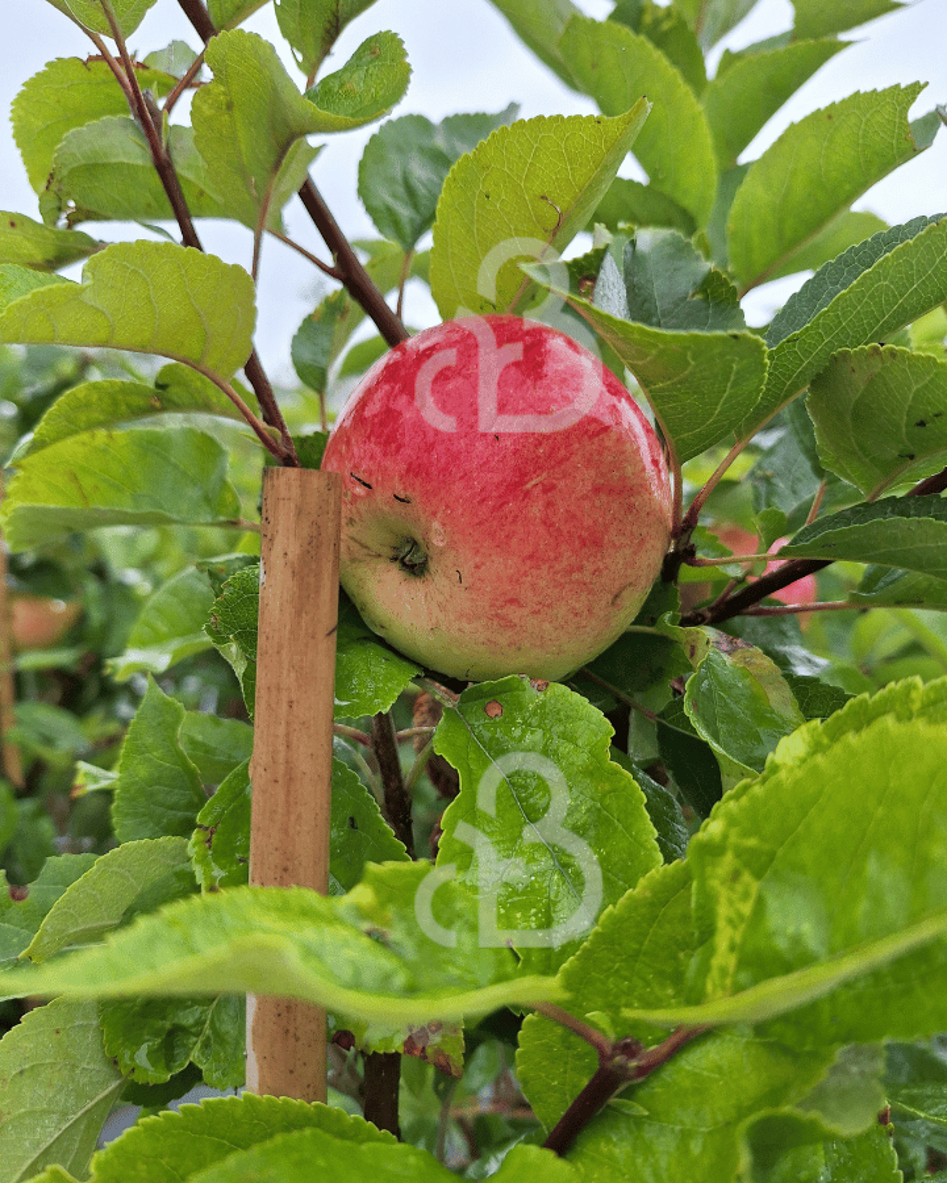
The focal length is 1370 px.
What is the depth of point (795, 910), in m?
0.22
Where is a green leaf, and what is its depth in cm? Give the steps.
Pixel: (539, 815)
Edge pixels: (510, 678), (566, 954)
Span in the image = √((566 - 510)² + (954 - 678)²) = 282 px
True span ≈ 5.7 cm
Depth = focal length · true span / span in the image = 1370 · 5.7 / 282 = 27.7 cm
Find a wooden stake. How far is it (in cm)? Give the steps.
Pixel: (295, 747)
Edge pixels: (284, 1094), (300, 468)
Span in the image = √((300 - 284)² + (1094 - 468)²) = 626 px
True span ≈ 12.7 cm
Depth = focal length · true span / span in the image = 1370 · 12.7 / 626 = 27.8 cm
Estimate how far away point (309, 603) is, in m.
0.28
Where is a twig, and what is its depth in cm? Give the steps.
Pixel: (613, 1081)
Edge pixels: (543, 1142), (704, 1027)
Span in the image = √((704 - 543)² + (1142 - 1027)²) = 198 px
True span ≈ 3.5 cm
Depth = focal length · true span / span in the image = 1370 · 3.5 / 198 = 24.2 cm
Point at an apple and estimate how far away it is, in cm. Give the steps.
Pixel: (499, 500)
Edge pixels: (451, 321), (549, 678)
Span in the image = √((549 - 451)² + (678 - 321)²) = 370 px
True span ≈ 8.4 cm
Depth = focal length · true span / span in the image = 1370 · 8.4 / 370 = 31.1 cm
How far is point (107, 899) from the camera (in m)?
0.34
